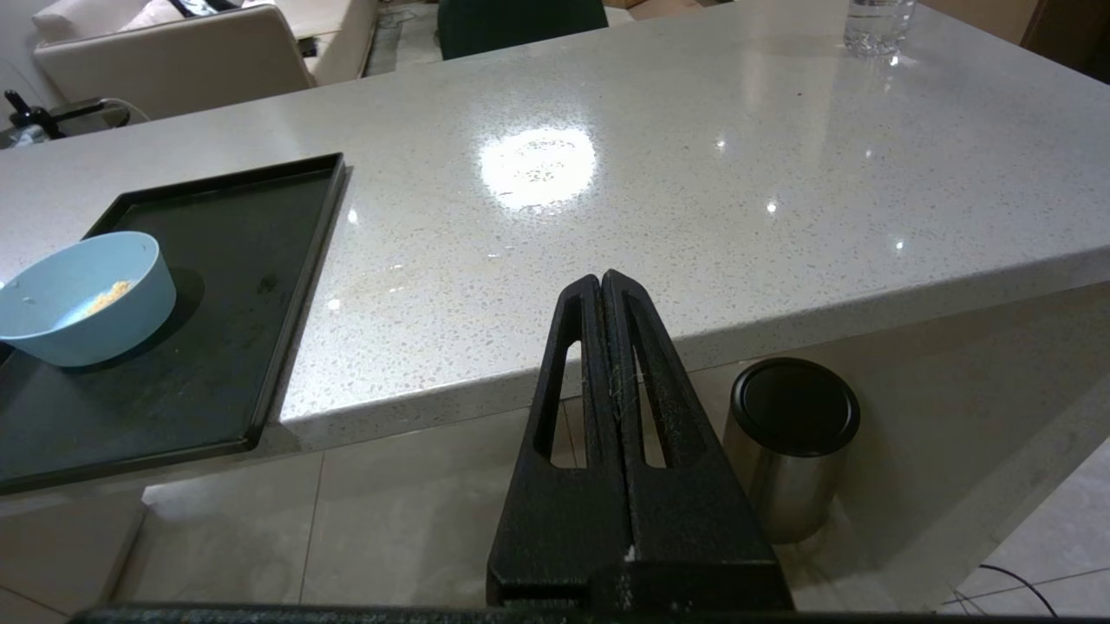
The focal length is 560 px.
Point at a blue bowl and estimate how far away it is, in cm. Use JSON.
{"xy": [71, 336], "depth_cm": 38.7}
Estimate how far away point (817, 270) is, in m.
0.39
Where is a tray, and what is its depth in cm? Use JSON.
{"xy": [163, 406], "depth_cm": 37.2}
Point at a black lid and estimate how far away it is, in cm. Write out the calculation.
Position in the image: (795, 408)
Edge pixels: (731, 407), (858, 407)
Size in pixels = 858 - 731 = 127 px
Physical size ≈ 20.7 cm
Distance from the camera = focal length · physical size / size in pixels = 560 · 20.7 / 127 = 91.3 cm
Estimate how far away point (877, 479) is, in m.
1.01
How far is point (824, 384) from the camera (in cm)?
97.2
